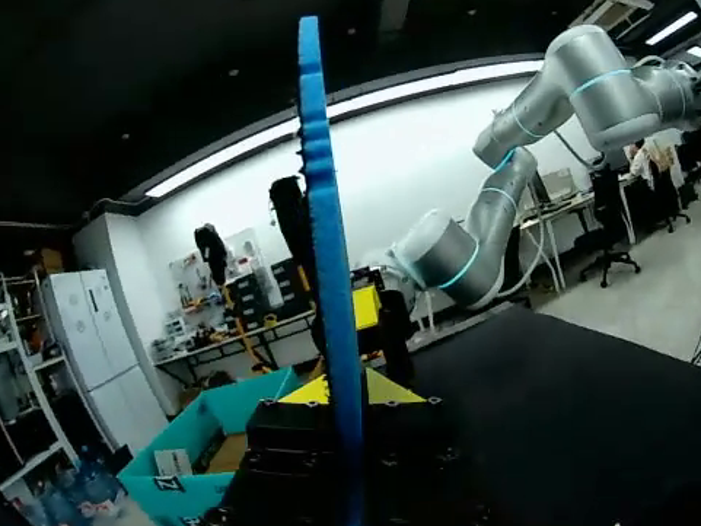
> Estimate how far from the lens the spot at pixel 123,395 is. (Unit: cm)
About 216.7 centimeters.
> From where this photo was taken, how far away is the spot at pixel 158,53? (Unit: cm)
I'd say 182.6 centimeters.
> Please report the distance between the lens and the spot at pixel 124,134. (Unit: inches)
Close to 103.1 inches.
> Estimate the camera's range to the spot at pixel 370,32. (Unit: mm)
Somewhere near 2501 millimeters.
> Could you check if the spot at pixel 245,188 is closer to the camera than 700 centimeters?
yes
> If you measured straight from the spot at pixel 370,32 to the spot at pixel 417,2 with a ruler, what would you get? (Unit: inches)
About 25.4 inches, straight-line.
